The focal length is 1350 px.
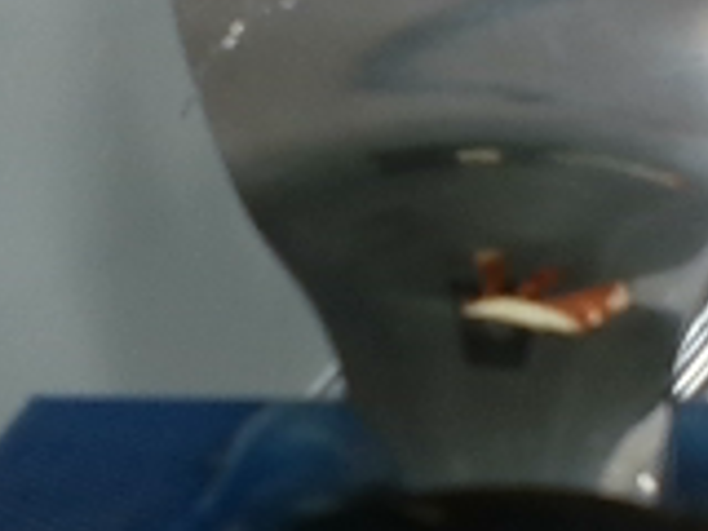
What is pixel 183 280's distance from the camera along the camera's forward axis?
18.2cm

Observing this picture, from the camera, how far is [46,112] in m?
0.189

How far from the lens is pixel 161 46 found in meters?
0.188

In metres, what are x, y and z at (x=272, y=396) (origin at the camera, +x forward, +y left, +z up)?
(0.178, 0.011, -0.017)

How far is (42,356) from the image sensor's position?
0.183 m

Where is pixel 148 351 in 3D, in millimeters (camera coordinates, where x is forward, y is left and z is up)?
(181, 28, -12)

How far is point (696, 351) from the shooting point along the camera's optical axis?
1.068 feet

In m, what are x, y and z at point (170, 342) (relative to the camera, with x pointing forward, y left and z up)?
(0.181, 0.025, -0.010)

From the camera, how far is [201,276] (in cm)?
18.2

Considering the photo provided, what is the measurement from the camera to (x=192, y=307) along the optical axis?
181mm

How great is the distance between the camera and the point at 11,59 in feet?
0.627

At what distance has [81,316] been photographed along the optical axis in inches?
7.22
